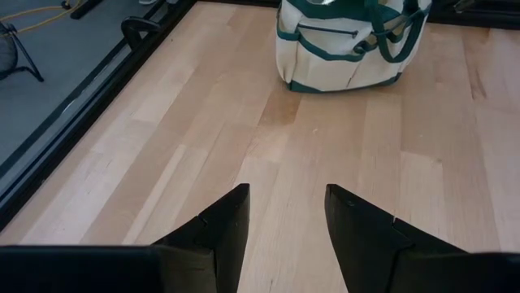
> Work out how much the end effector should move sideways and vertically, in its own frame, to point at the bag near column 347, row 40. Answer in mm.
right 89, up 71
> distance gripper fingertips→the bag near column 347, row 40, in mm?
263
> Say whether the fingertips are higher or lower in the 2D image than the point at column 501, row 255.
higher
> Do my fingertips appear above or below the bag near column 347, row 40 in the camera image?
below
